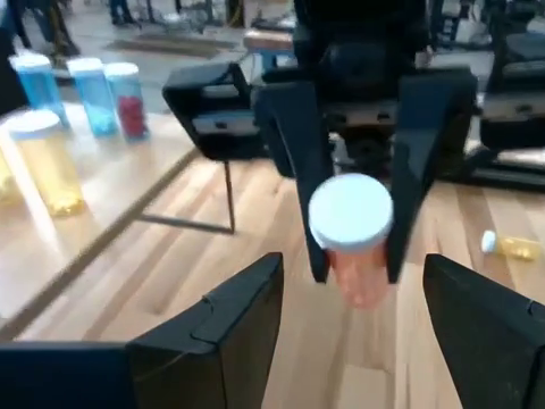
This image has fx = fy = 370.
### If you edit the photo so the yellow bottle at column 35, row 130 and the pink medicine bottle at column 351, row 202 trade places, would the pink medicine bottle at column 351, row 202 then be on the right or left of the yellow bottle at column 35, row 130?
Left.

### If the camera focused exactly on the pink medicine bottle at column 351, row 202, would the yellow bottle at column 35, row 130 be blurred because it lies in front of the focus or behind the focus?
Behind the focus.

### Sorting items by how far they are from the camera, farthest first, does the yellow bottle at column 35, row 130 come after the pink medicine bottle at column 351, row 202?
No.

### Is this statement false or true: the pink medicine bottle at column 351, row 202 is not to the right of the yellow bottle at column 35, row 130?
False.

